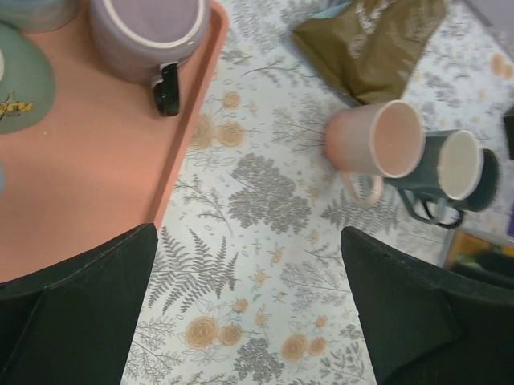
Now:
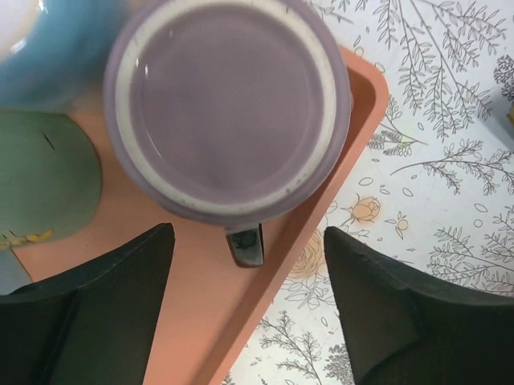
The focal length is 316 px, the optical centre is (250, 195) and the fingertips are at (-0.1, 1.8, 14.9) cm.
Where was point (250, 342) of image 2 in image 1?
[176, 201]
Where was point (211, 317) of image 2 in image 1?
[148, 167]
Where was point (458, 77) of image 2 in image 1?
[265, 19]
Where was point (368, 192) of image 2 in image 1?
[230, 88]
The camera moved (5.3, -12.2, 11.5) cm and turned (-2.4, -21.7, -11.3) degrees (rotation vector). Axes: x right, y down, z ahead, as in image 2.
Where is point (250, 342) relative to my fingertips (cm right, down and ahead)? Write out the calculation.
Match in image 1: (176, 201)
Lens distortion: small
With the camera's turn undone = (176, 201) rotated by (2.4, 21.7, 11.3) degrees = (298, 185)
Parallax in y = 185 - 342 = -157 px
Pixels from centre = 185 - 195 = -10 px
Depth = (focal length * move down - pixels from centre * move ahead) / parallax = (316 * (-12.2) - (-10) * 11.5) / (-157) = (-3855.2 - (-115)) / (-157) = -3740.2 / (-157) = 23.8 cm
Right of the camera = (x - centre x) * depth / focal length = (250 - 250) * 23.8 / 316 = 0.0 cm
Down from the camera = (y - centre y) * depth / focal length = (342 - 195) * 23.8 / 316 = 11.1 cm
From the fingertips = (right, down, depth) - fingertips = (0.0, 11.1, 23.8) - (-0.1, 1.8, 14.9) = (0.1, 9.3, 8.9) cm
Would the fingertips close on that exact spot? no
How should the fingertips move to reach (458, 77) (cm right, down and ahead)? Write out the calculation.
Match in image 1: (265, 19)
Lens distortion: small
With the camera's turn undone = (265, 19) rotated by (2.4, 21.7, 11.3) degrees = (438, -2)
Parallax in y = -2 - 77 = -79 px
Pixels from centre = -2 - 195 = -197 px
Depth = (focal length * move down - pixels from centre * move ahead) / parallax = (316 * (-12.2) - (-197) * 11.5) / (-79) = (-3855.2 - (-2265.5)) / (-79) = -1589.7 / (-79) = 20.1 cm
Right of the camera ~ 13.5 cm
Down from the camera ~ -7.6 cm
From the fingertips = (right, down, depth) - fingertips = (13.5, -7.6, 20.1) - (-0.1, 1.8, 14.9) = (13.6, -9.4, 5.2) cm
Would the fingertips close on that exact spot? no
